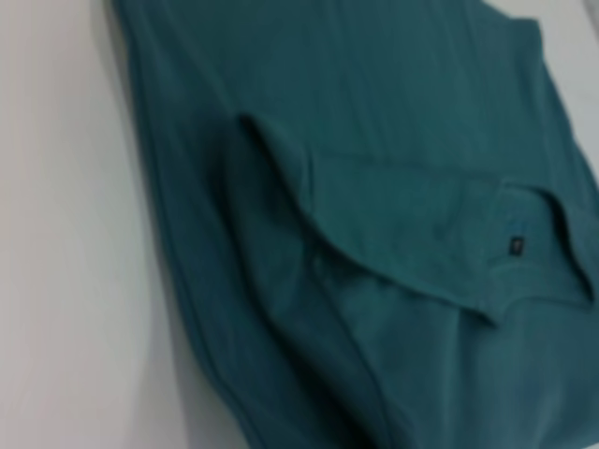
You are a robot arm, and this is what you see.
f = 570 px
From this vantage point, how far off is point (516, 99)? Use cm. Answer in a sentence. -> The z-distance from the camera to point (516, 99) is 51 cm.
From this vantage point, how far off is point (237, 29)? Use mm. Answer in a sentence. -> Measured from the camera, point (237, 29) is 294 mm away.
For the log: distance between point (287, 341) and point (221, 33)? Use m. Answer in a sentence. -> The Euclidean distance from point (287, 341) to point (221, 33) measures 0.16 m.
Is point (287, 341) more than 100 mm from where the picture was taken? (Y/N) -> Y
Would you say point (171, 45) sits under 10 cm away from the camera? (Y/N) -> N
